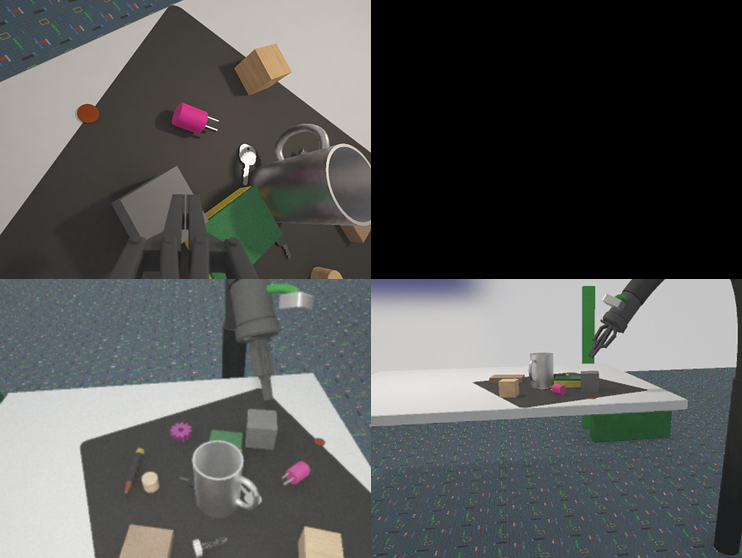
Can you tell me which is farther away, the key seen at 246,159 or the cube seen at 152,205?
the key

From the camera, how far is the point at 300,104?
approx. 40.6 cm

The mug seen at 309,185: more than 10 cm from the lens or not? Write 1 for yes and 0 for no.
1

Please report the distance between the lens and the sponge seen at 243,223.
approx. 25.8 cm

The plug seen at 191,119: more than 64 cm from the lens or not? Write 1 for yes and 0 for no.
0

